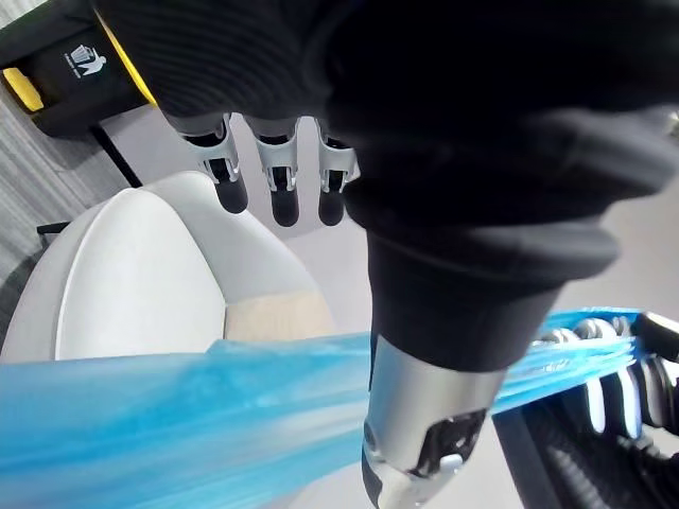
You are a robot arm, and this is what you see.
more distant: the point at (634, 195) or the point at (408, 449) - the point at (408, 449)
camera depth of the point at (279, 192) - 188 mm
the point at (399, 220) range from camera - 60 mm
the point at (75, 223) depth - 710 mm
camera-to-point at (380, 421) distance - 91 mm
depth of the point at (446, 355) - 71 mm
